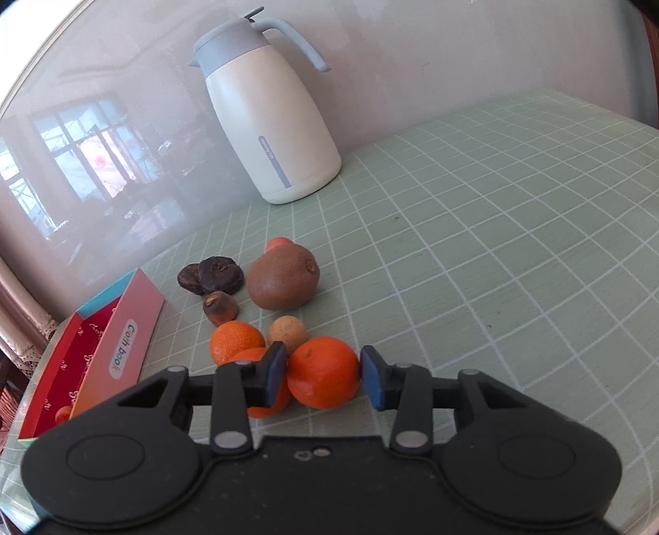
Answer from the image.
If pixel size alone were used to judge real size, would that method underestimate or overestimate the brown round fruit at (282, 279) relative to the white jug?
Answer:
overestimate
If this photo were rotated 180 degrees, which would then sit nearer the top edge, the brown round fruit at (282, 279) or the white jug?
Answer:
the brown round fruit
If the camera's view of one object were obstructed by the other after lining them up, which would be getting obstructed, the white jug or the small tan round fruit at (287, 329)?
Answer:
the white jug
